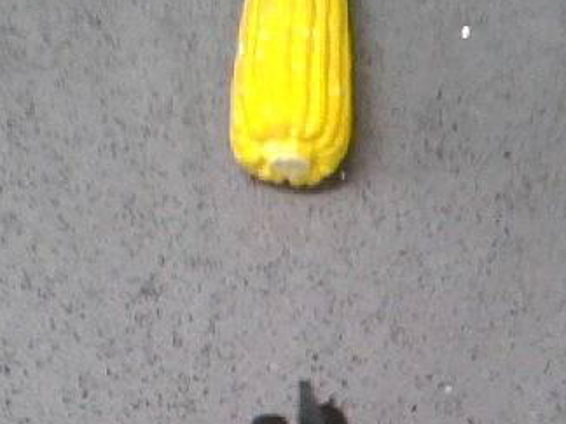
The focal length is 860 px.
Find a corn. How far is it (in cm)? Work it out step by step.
Location: (294, 105)
Endpoints: (240, 39), (350, 39)
Size in the image = 350 - 240 = 110 px
Real size ≈ 4.8 cm
Depth = focal length * real size / size in the image = 860 * 4.8 / 110 = 37.5 cm
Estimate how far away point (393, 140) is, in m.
0.389
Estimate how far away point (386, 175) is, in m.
0.378
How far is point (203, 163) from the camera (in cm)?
38.2
